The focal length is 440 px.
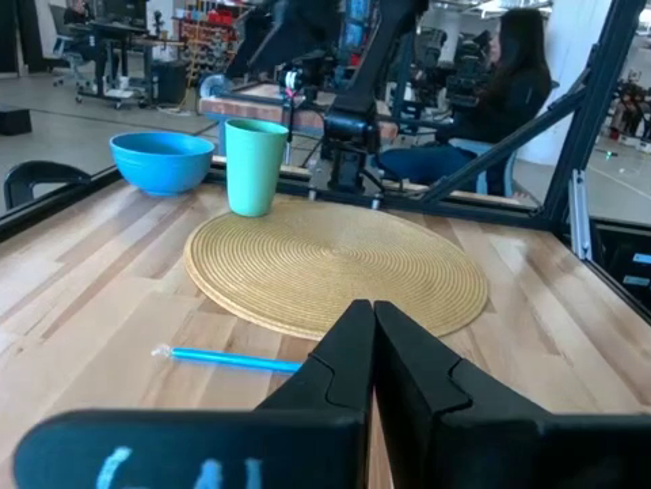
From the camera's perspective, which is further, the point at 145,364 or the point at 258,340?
the point at 258,340

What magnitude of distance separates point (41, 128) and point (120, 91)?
2.764ft

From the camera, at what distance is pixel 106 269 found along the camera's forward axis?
1.525 feet

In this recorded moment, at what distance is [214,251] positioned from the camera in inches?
20.72

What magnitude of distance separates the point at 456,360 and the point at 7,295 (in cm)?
45.2

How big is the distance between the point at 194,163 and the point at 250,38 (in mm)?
205

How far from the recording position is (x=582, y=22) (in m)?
2.980

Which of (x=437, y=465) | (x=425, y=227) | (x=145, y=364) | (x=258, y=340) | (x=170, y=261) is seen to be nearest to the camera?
(x=437, y=465)

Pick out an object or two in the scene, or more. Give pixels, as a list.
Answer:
- person (511, 68)

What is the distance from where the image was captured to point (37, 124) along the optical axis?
4352 mm

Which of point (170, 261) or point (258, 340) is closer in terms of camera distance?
point (258, 340)

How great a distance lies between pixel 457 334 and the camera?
0.430 metres

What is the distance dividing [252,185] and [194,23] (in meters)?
4.479

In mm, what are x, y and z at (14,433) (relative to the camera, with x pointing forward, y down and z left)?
(273, 117, 192)

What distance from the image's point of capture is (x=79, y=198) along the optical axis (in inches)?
24.64

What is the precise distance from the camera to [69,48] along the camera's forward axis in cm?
449.6

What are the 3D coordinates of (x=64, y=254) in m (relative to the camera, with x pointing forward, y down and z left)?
(0.484, 0.011, 0.284)

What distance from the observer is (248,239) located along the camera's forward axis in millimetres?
572
